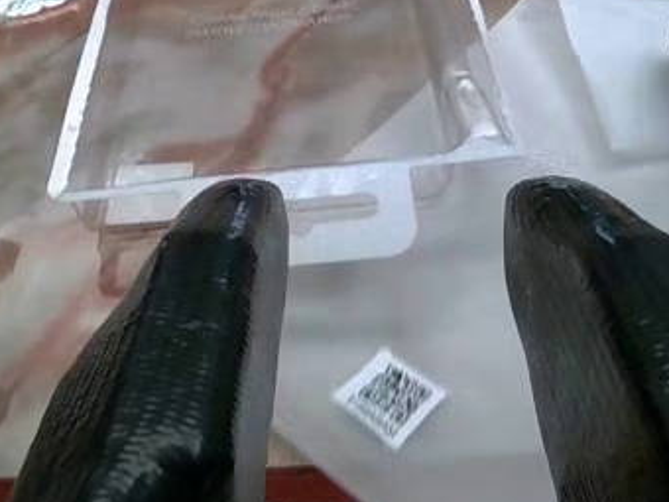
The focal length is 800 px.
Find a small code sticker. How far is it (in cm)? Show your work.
Location: (390, 396)
Edges: (359, 370), (422, 424)
Size in the image = √((422 − 359)² + (424 − 370)²) = 83 px
Actual size ≈ 1.5 cm
Depth = focal length × actual size / size in the image = 800 × 1.5 / 83 = 14.5 cm
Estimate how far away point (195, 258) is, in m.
0.08
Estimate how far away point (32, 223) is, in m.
0.19
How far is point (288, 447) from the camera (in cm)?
14.4
